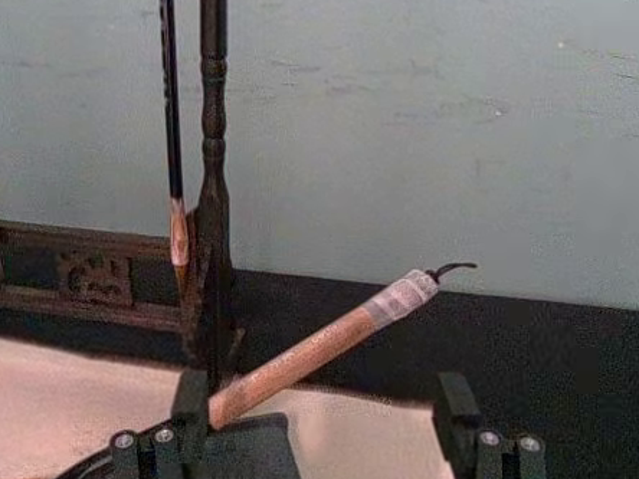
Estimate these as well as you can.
Depth reading at the brush at (301, 363) in inches? Roughly is fine. Reply in plain English.
10 inches.
Is the point at (110, 35) nearer to the point the photo was taken from than the point at (10, 197)?
Yes
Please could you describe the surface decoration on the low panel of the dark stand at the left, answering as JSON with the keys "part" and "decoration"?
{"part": "low panel of the stand", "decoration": "carved ornamental design"}
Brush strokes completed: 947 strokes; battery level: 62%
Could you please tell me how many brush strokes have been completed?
947 brush strokes have been completed.
Where along the depth axis is the point at (239, 217), counting from the camera in inches? Roughly is fine. Reply in plain English.
I'd estimate 20 inches.
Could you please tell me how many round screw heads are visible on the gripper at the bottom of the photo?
There are four round screw heads visible on the gripper.
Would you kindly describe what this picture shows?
A gripper's two dark fingers are near a thick wooden handle with a pale wrapping and a dark loop at its end, while a slim black-handled brush hangs by a dark wooden stand in front of a pale wall.
